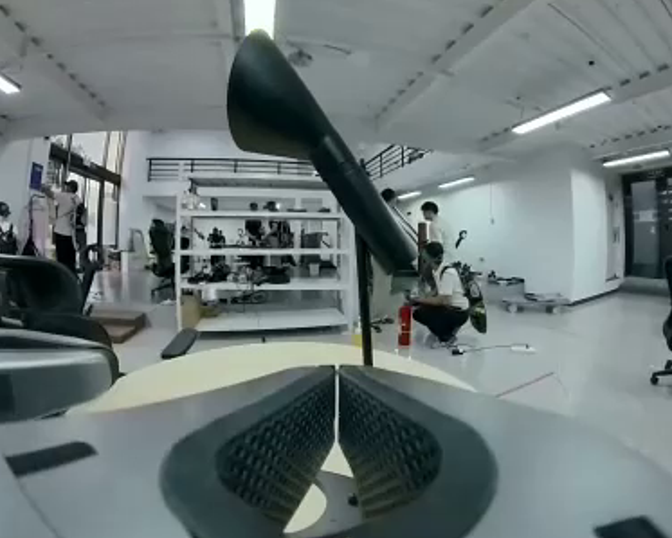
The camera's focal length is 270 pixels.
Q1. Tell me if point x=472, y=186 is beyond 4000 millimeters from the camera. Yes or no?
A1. Yes

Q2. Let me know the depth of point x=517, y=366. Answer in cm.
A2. 232.3 centimeters

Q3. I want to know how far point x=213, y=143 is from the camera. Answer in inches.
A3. 220.4 inches

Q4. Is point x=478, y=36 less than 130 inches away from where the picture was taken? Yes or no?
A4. Yes

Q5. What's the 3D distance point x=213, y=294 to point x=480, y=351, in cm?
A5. 352.2 centimeters

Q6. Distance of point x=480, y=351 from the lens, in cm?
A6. 271.6 centimeters

